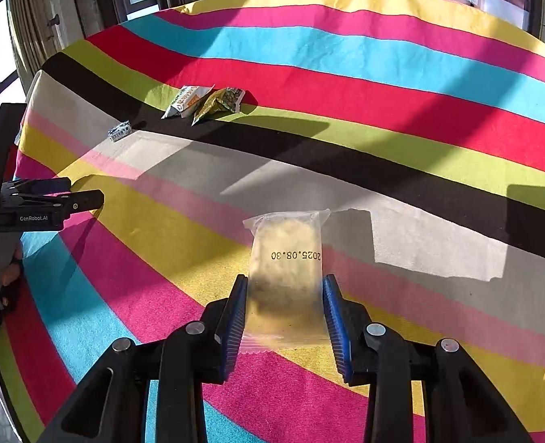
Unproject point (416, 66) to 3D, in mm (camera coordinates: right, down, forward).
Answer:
(160, -175, 206)

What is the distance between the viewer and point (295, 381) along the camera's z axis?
0.342ft

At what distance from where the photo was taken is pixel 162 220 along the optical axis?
0.607ft

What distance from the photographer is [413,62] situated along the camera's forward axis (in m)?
0.21

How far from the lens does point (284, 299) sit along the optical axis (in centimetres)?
12.0

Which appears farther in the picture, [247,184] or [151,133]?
[151,133]

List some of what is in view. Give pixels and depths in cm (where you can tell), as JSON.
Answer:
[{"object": "clear snack packet", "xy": [285, 271]}, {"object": "desk", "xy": [405, 73], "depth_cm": 21.4}]

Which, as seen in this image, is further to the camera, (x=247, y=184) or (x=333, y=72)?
(x=333, y=72)

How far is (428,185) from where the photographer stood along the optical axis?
16.9 centimetres

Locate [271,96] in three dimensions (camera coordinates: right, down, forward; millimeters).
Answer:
(-2, -152, 278)

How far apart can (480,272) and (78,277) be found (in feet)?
0.99

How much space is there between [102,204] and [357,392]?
26.2cm

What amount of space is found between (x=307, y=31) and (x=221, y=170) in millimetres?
225

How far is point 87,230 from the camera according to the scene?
0.630 feet

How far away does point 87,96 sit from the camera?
28.1 cm

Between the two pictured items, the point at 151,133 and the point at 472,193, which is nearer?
the point at 472,193

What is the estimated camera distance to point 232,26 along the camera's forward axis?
11.88 inches

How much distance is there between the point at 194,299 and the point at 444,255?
161mm
